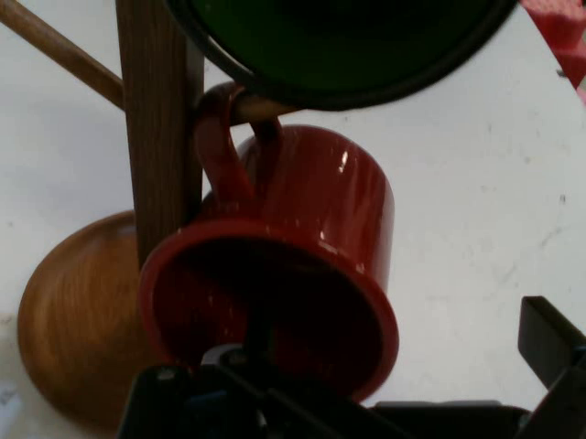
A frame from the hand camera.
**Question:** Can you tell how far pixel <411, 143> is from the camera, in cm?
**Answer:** The camera is separated from pixel <411, 143> by 46.7 centimeters.

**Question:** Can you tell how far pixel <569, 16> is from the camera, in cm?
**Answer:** The camera is separated from pixel <569, 16> by 83.4 centimeters.

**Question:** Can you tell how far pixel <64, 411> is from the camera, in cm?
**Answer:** The camera is separated from pixel <64, 411> by 25.6 centimeters.

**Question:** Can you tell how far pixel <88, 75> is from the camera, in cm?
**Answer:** The camera is separated from pixel <88, 75> by 20.3 centimeters.

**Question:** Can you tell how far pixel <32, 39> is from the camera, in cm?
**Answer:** The camera is separated from pixel <32, 39> by 19.7 centimeters.

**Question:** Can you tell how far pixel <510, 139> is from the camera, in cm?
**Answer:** The camera is separated from pixel <510, 139> by 48.9 centimeters.

